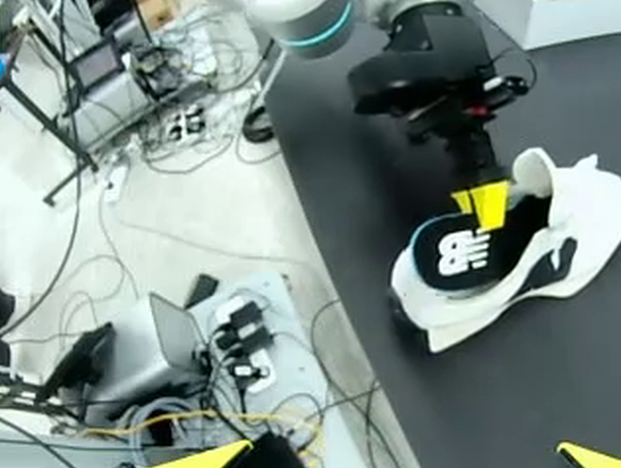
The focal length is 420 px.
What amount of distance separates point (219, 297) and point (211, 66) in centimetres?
118.6

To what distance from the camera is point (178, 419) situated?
3.508ft

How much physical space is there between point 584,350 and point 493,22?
541mm

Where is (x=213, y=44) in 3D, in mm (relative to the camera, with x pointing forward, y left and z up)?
(2055, 559, 1018)

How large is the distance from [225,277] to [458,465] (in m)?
1.16

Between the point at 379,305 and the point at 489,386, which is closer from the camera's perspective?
the point at 489,386

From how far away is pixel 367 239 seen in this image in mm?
467

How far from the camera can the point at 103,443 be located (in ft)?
2.32

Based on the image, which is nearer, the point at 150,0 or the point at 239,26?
the point at 239,26

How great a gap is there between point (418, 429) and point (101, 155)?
2072mm

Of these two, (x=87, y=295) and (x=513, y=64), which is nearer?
(x=513, y=64)

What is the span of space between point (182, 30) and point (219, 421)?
2.06m

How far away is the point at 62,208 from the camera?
1.91 m

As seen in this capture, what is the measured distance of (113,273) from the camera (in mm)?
1593

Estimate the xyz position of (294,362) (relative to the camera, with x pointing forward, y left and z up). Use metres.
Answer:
(1.090, 0.049, -0.340)

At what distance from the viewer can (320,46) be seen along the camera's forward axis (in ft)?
1.24

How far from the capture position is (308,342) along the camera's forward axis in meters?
1.11

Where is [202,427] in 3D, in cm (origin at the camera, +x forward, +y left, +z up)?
(105.1, 32.5, -51.4)

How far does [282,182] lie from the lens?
1.52 metres

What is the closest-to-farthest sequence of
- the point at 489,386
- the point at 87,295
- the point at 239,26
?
the point at 489,386, the point at 87,295, the point at 239,26

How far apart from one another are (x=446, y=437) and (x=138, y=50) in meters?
2.43

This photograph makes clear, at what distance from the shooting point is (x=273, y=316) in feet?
3.83

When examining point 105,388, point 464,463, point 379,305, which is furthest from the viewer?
point 105,388
